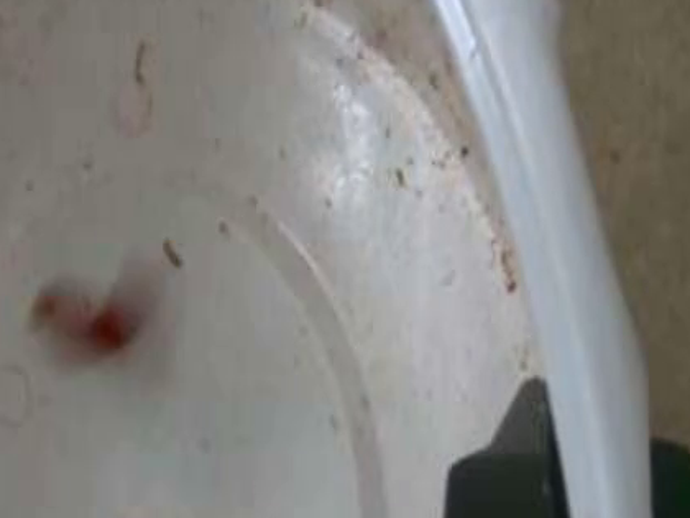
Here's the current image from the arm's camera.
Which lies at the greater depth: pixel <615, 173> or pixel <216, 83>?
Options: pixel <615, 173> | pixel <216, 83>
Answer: pixel <615, 173>
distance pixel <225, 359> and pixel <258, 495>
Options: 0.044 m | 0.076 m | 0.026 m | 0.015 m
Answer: 0.026 m
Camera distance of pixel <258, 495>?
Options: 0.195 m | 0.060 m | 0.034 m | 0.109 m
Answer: 0.195 m
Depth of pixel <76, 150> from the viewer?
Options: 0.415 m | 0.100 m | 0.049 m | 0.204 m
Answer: 0.204 m
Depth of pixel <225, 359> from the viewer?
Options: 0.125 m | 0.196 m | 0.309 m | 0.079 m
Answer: 0.196 m
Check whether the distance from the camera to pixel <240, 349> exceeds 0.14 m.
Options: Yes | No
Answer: Yes
